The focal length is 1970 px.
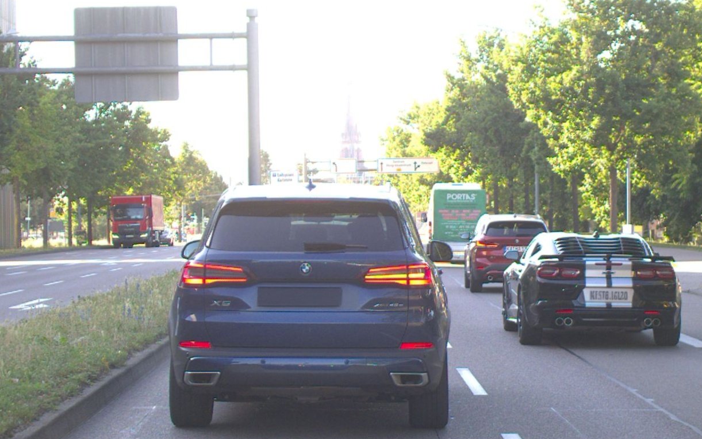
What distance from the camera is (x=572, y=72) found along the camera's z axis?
6336 cm

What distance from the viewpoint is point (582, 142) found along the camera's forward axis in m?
72.4

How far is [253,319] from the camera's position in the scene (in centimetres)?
1270

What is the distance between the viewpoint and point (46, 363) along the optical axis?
16691 millimetres

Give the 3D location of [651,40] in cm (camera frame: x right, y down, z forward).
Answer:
(964, -570, 6313)

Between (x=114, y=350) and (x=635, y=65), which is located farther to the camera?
(x=635, y=65)

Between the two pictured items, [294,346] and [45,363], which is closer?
[294,346]

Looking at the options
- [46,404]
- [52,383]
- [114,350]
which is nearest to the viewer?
[46,404]

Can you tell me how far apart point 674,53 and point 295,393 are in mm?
51804

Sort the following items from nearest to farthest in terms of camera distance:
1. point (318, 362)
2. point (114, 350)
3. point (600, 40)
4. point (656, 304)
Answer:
point (318, 362) < point (114, 350) < point (656, 304) < point (600, 40)

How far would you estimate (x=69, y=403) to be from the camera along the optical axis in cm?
1367

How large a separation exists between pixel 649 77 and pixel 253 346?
1996 inches

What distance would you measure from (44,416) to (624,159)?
52518 mm

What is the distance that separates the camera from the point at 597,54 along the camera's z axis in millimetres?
64503

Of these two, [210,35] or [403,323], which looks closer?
[403,323]

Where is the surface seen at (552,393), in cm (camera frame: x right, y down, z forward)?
(177, 152, 1723)

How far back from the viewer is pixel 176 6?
62.1 metres

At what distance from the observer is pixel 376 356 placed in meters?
12.7

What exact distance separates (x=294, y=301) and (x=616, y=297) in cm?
987

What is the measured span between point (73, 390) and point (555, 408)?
12.8 feet

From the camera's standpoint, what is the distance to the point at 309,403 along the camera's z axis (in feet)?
42.7

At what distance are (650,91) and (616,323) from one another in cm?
4096

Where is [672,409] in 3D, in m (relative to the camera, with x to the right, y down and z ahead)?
(2.60, 1.52, 15.84)
